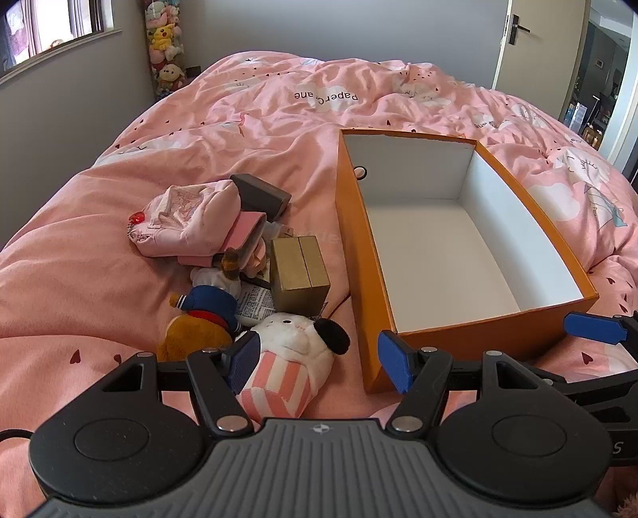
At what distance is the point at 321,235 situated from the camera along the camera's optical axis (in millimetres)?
395

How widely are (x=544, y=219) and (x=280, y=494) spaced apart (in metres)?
0.348

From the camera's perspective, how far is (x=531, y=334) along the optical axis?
204mm

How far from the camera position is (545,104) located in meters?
1.648

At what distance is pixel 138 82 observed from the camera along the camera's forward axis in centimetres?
151.5

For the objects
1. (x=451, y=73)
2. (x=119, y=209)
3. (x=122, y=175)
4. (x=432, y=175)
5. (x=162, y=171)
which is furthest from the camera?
(x=451, y=73)

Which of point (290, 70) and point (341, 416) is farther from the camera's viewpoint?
point (290, 70)

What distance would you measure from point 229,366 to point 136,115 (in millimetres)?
2272

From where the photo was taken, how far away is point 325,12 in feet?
4.865

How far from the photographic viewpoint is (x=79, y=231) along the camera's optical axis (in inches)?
8.71

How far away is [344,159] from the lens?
1.098ft

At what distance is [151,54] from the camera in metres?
1.472

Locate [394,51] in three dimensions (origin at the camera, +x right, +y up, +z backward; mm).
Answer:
(524, 1521, -1660)

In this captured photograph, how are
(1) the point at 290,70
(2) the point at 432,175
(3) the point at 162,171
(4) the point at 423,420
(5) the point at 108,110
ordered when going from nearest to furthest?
1. (4) the point at 423,420
2. (3) the point at 162,171
3. (2) the point at 432,175
4. (1) the point at 290,70
5. (5) the point at 108,110

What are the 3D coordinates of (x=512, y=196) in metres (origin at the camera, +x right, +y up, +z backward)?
(0.241, 0.088, -0.311)

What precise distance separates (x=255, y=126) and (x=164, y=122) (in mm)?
245

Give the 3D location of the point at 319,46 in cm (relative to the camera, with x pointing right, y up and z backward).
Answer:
(-0.3, 154.8, -168.5)

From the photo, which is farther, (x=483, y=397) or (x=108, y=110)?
(x=108, y=110)

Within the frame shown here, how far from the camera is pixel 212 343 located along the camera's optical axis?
240 mm

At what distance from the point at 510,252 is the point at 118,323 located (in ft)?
1.453

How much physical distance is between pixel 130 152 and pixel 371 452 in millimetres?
526

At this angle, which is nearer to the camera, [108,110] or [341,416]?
[341,416]

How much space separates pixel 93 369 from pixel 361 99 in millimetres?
786
